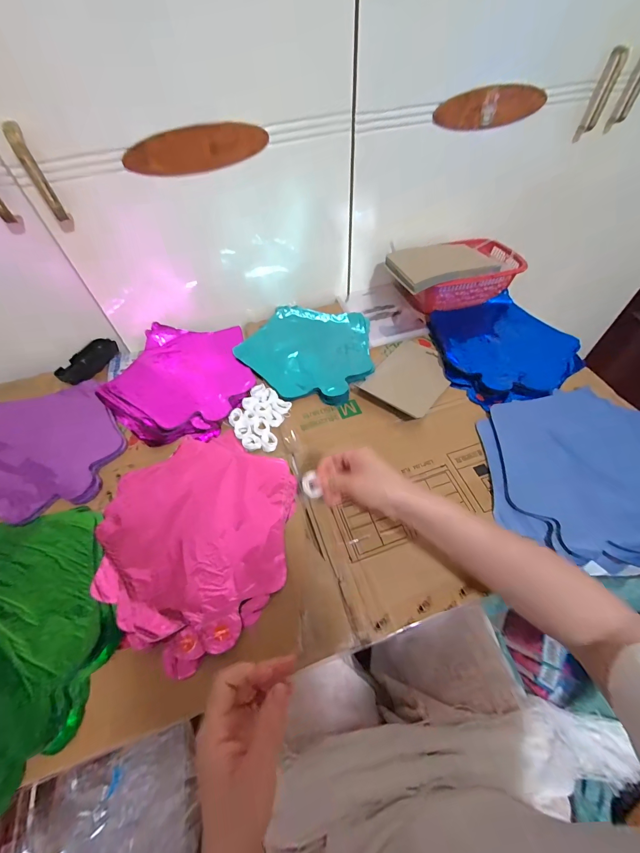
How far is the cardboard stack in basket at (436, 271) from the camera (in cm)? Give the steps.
Opposite edges: (400, 284), (494, 258)
Real span: about 18.0 cm
Apparent span = sqrt((494 - 400)^2 + (284 - 258)^2) = 98 px
Focal length: about 340 px
Depth = focal length * real span / apparent span = 340 * 18.0 / 98 = 62.4 cm
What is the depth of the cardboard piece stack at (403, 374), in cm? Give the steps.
Opposite edges: (433, 347), (381, 402)
Real span: about 12.3 cm
Apparent span = sqrt((433 - 381)^2 + (402 - 347)^2) = 76 px
Depth = focal length * real span / apparent span = 340 * 12.3 / 76 = 55.0 cm
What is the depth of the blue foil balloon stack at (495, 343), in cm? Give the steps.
Opposite edges: (446, 378), (577, 338)
Real span: about 23.7 cm
Apparent span = sqrt((577 - 446)^2 + (378 - 338)^2) = 137 px
Depth = focal length * real span / apparent span = 340 * 23.7 / 137 = 58.8 cm
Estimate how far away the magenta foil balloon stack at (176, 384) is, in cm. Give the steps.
Opposite edges: (100, 386), (253, 386)
Real span: about 26.5 cm
Apparent span = 253 - 100 = 153 px
Depth = focal length * real span / apparent span = 340 * 26.5 / 153 = 58.9 cm
